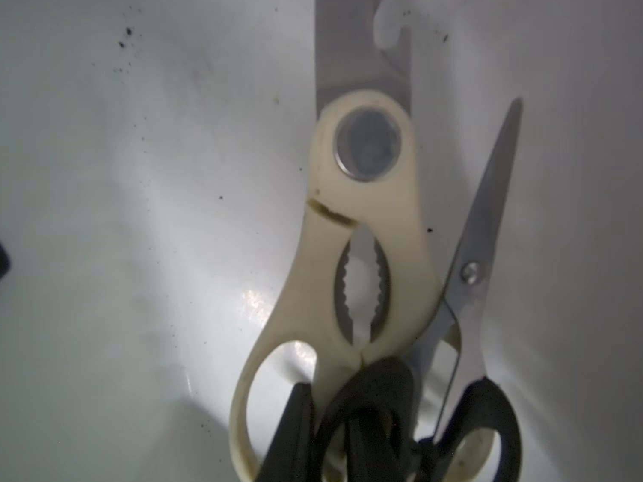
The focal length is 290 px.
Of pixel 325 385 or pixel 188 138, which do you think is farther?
pixel 188 138

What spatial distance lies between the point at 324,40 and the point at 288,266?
0.250ft

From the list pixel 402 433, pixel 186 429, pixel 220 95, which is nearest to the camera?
pixel 402 433

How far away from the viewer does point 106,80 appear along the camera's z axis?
11.5 cm

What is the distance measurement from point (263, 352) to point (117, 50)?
0.409 ft

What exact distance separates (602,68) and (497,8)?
0.040 metres

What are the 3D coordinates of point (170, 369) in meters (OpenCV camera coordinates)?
(-0.070, 0.055, 0.129)

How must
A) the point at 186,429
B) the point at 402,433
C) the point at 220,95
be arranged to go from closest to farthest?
the point at 402,433 < the point at 220,95 < the point at 186,429

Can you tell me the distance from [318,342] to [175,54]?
115mm

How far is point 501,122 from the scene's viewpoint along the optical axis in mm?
103

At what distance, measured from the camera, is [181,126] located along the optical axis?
114mm

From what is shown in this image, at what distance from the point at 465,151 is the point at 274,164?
0.071 m

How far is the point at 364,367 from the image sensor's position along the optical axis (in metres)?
0.093

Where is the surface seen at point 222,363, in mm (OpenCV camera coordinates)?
(-45, 52, 129)

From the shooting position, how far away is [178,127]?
0.114 m

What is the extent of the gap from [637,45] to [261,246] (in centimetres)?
14.6

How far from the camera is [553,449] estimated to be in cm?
12.7

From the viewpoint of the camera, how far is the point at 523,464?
5.07 inches

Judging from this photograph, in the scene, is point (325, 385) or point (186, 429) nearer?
point (325, 385)

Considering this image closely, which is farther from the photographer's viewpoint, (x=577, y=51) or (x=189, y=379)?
(x=189, y=379)

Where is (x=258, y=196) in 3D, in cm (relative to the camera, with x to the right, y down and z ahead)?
(-2.6, -1.7, 11.6)

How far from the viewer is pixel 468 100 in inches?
4.08

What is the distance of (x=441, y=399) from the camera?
0.370 ft
